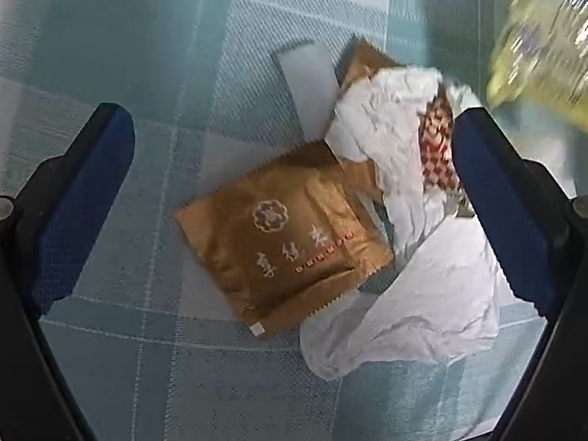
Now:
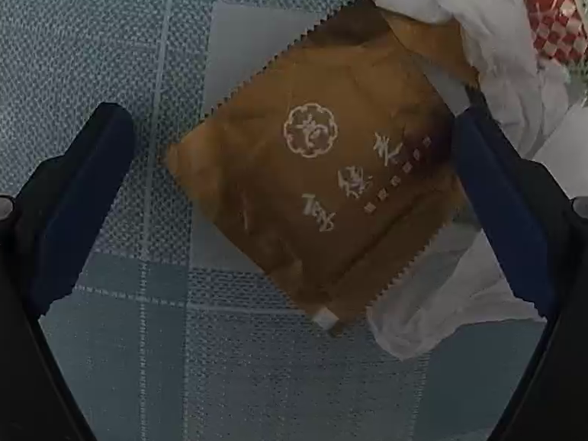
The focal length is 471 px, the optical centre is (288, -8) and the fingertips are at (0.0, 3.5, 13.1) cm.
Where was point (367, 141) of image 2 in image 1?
[306, 229]
